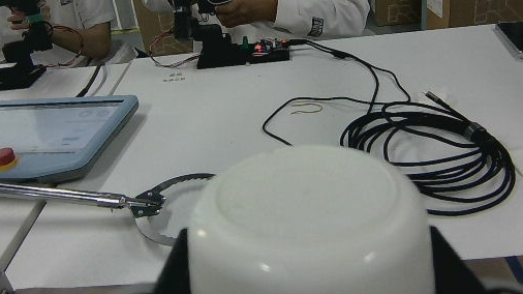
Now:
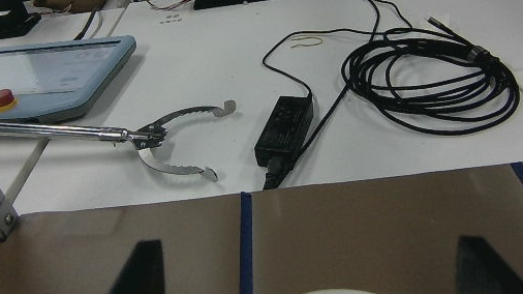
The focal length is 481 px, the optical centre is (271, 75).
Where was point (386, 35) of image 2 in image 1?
[384, 108]
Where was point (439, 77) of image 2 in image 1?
[437, 153]
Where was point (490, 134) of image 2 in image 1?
[485, 216]
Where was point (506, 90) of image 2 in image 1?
[503, 170]
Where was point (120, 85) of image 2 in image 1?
[120, 145]
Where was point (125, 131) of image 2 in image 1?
[124, 198]
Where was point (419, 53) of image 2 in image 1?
[417, 127]
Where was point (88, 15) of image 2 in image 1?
[93, 69]
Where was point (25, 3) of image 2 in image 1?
[31, 55]
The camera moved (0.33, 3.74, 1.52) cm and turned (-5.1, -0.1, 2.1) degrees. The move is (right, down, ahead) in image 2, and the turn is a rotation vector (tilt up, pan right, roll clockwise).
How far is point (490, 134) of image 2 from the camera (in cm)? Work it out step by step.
Match in image 1: (485, 216)
Lens distortion: small
Corrected for the turn = (485, 216) rotated by (5.1, 0.1, -2.1) degrees = (486, 163)
Shift in y = 163 - 134 = 29 px
Pixels from centre = 163 - 75 = 88 px
Depth = (focal length × move down - pixels from centre × move ahead) / shift = (481 × 3.74 - 88 × 1.52) / 29 = (1798.94 - 133.76) / 29 = 1665.18 / 29 = 57.4 cm
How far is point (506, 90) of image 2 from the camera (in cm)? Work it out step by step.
Match in image 1: (503, 170)
Lens distortion: small
Corrected for the turn = (503, 170) rotated by (5.1, 0.1, -2.1) degrees = (504, 118)
Shift in y = 118 - 90 = 28 px
Pixels from centre = 118 - 75 = 43 px
Depth = (focal length × move down - pixels from centre × move ahead) / shift = (481 × 3.74 - 43 × 1.52) / 28 = (1798.94 - 65.36) / 28 = 1733.58 / 28 = 61.9 cm
